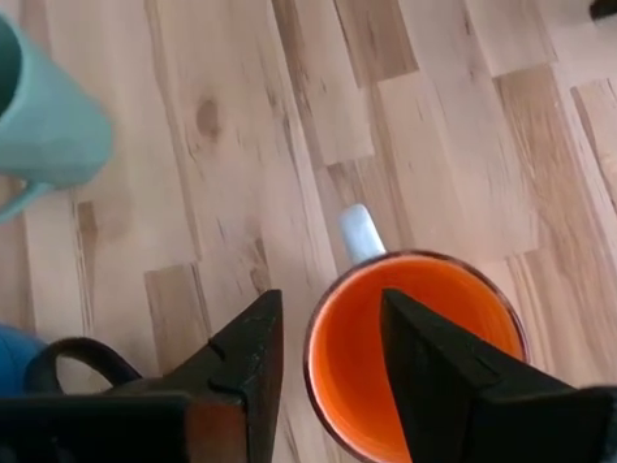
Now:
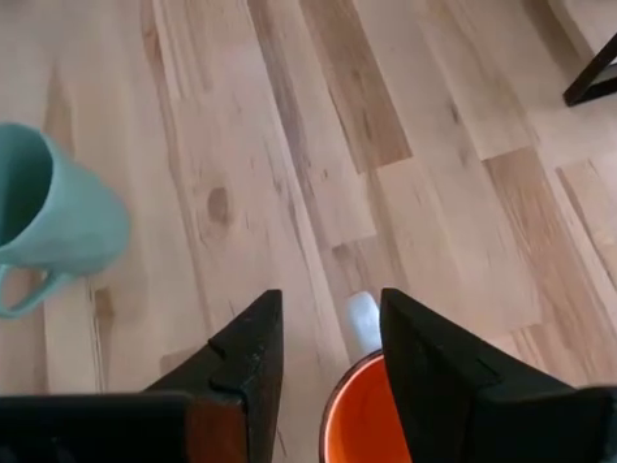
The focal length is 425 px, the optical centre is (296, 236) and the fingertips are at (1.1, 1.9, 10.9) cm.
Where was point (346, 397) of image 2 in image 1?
[333, 307]
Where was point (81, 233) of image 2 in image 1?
[57, 137]
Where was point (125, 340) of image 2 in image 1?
[110, 256]
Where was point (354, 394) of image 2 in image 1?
[342, 304]
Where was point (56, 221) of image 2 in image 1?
[28, 121]
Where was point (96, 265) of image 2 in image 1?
[78, 177]
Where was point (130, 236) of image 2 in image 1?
[114, 148]
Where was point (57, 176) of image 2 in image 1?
[27, 71]
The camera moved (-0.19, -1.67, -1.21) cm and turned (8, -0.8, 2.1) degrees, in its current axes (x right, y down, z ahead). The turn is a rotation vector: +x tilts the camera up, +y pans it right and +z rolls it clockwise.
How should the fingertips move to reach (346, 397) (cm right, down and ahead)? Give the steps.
Same point in image 1: (333, 307)
Lens distortion: small
With the camera's turn undone = (333, 307) rotated by (-8, 0.8, -2.1) degrees = (344, 368)
Disparity in y = 368 − 397 = -29 px
Pixels from centre = 368 − 236 = 132 px
Depth = (focal length × move down − pixels from centre × move ahead) / disparity = (425 × (-1.67) − 132 × (-1.21)) / (-29) = (-709.75 − (-159.72)) / (-29) = -550.03 / (-29) = 19.0 cm
Right of the camera = (x − centre x) × depth / focal length = (346 − 296) × 19.0 / 425 = 2.2 cm
Down from the camera = (y − centre y) × depth / focal length = (397 − 236) × 19.0 / 425 = 7.2 cm
From the fingertips = (right, down, depth) − fingertips = (2.2, 7.2, 19.0) − (1.1, 1.9, 10.9) = (1.1, 5.3, 8.1) cm
If I closed now, would that point be between the fingertips? no
